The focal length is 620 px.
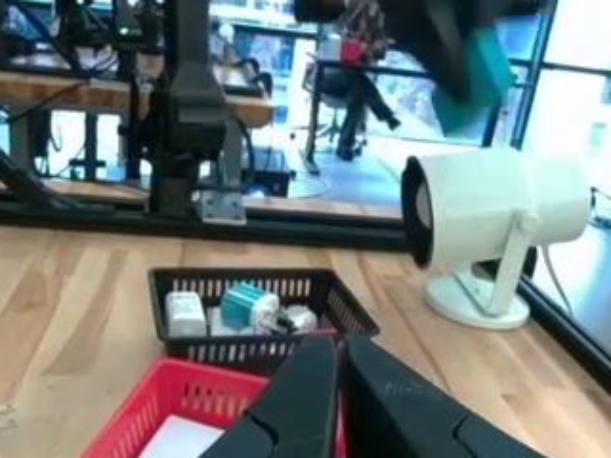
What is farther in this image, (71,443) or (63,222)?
(63,222)

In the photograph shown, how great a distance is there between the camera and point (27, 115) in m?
1.583

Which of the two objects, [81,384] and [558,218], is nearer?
[81,384]

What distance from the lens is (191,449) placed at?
327 mm

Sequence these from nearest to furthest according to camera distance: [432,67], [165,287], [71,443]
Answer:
[71,443], [432,67], [165,287]

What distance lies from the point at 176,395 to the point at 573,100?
4710 millimetres

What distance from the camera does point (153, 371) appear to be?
350 millimetres

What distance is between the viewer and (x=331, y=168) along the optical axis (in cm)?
378.8

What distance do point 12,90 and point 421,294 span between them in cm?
130.7

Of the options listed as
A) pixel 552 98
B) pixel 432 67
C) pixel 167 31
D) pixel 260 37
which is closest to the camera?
pixel 432 67

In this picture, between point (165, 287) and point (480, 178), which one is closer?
point (165, 287)

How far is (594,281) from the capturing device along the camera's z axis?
296.6 centimetres

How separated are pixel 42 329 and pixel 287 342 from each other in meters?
0.202

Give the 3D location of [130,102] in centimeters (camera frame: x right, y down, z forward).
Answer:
(-43.9, -31.6, 156.7)

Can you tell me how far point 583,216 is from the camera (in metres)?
0.568

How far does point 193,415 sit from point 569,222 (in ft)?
1.257

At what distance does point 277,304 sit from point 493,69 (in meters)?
0.249

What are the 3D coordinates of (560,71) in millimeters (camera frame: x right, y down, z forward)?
(1793, -1105, 4483)

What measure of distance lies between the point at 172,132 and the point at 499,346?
1.264 ft

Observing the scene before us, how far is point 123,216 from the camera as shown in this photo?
0.686m

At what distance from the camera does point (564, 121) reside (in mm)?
4552

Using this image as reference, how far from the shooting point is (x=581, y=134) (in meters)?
4.559

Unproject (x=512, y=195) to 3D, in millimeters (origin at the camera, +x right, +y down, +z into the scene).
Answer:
(180, -28, 548)
